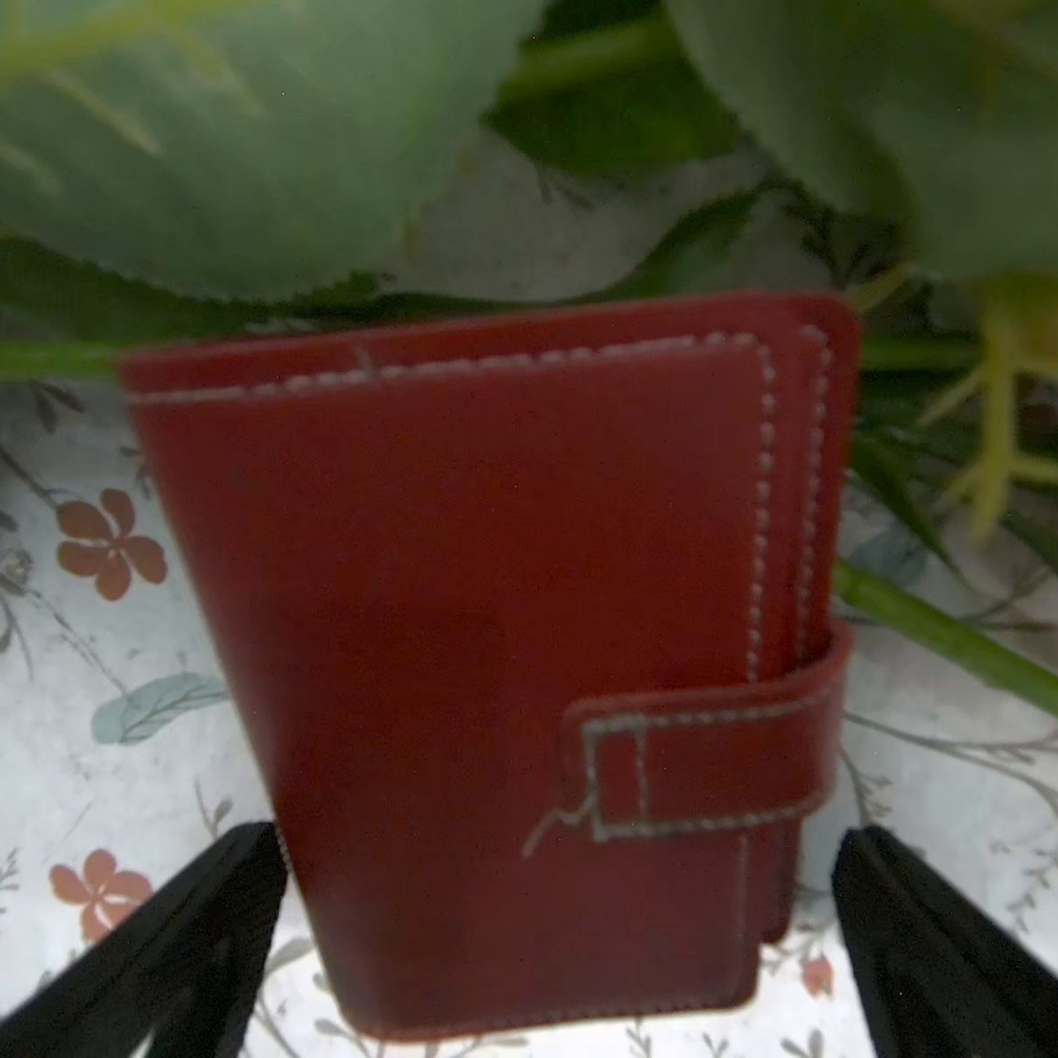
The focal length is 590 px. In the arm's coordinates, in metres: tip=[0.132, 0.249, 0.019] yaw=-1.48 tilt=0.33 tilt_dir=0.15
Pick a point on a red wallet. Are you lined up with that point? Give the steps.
Red wallet: at (504, 523)
Where the gripper would land: (568, 856)
Offset right in the image ≈ -0.007 m
Offset up in the image ≈ 0.054 m
Image right, in the arm's axes = (cos(yaw), sin(yaw)) = (cos(-1.48), sin(-1.48)) = (0.091, -0.996)
Image up, in the arm's axes = (-sin(yaw), cos(yaw)) = (0.996, 0.091)
Move = offset right × image right + offset up × image up = -0.007 × (0.091, -0.996) + 0.054 × (0.996, 0.091) = (0.053, 0.012) m
New position = tip + move = (0.132, 0.249) + (0.053, 0.012) = (0.185, 0.261) m
Distance to move = √(0.053² + 0.012²) = 0.054 m
Lined up (within 0.02 m)? 0.054 ≥ 0.02, so no
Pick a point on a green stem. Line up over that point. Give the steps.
Green stem: at (868, 592)
Where the gripper would land: (568, 856)
Offset right in the image ≈ 0.042 m
Offset up in the image ≈ 0.042 m
Image right, in the arm's axes = (cos(yaw), sin(yaw)) = (cos(-1.48), sin(-1.48)) = (0.091, -0.996)
Image up, in the arm's axes = (-sin(yaw), cos(yaw)) = (0.996, 0.091)
Move = offset right × image right + offset up × image up = 0.042 × (0.091, -0.996) + 0.042 × (0.996, 0.091) = (0.046, -0.038) m
New position = tip + move = (0.132, 0.249) + (0.046, -0.038) = (0.178, 0.211) m
Distance to move = √(0.046² + (-0.038)²) = 0.060 m
Lined up to begin with (within 0.02 m)? 0.060 ≥ 0.02, so no
